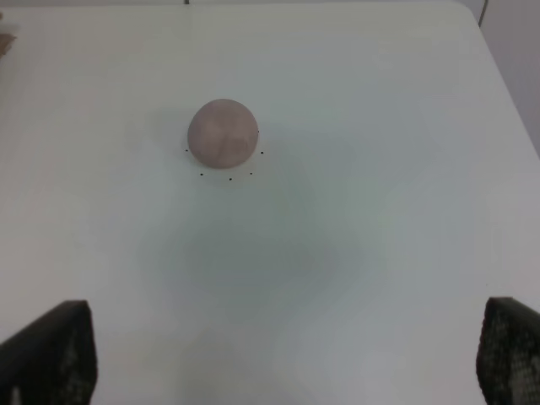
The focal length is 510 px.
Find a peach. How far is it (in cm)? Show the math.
Position in the image: (224, 132)
Edges: (187, 133), (258, 133)
Apparent size = 258 - 187 = 71 px
True size ~ 6.6 cm
Depth = focal length * true size / apparent size = 510 * 6.6 / 71 = 47.4 cm
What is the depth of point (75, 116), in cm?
56.2
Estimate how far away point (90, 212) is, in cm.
47.3
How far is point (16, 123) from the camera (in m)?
0.56
